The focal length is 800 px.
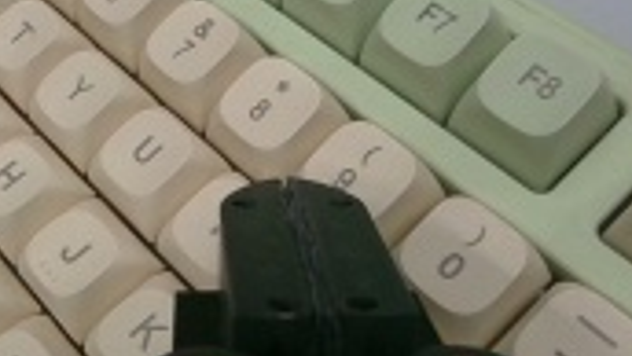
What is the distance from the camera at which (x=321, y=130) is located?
0.404 ft

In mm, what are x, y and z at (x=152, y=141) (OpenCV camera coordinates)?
(-27, -6, 128)

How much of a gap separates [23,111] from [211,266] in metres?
0.05

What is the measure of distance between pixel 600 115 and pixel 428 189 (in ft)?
0.09

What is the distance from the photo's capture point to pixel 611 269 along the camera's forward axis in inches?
4.49

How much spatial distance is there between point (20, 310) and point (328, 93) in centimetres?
5.8

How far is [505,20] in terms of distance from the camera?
5.00 inches

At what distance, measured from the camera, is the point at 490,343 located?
0.356 ft

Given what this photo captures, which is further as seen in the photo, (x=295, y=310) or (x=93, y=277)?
(x=93, y=277)

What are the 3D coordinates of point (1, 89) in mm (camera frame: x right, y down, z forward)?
(-59, -17, 143)

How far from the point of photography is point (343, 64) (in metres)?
0.14

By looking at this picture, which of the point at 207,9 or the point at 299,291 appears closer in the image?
the point at 299,291

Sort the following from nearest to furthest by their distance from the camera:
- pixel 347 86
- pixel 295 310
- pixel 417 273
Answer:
pixel 295 310, pixel 417 273, pixel 347 86

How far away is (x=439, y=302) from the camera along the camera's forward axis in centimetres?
10.8

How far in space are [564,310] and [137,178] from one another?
6.5 centimetres

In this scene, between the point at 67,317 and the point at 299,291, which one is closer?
the point at 299,291

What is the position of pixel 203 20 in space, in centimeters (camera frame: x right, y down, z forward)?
(-1.9, -2.7, 13.5)

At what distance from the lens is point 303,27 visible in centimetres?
14.2

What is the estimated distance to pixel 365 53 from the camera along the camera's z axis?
0.13 meters

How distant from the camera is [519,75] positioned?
12.1 cm

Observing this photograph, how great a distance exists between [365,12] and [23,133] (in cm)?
6.2

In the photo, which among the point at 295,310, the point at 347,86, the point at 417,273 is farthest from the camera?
the point at 347,86

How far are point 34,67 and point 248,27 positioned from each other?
39 millimetres
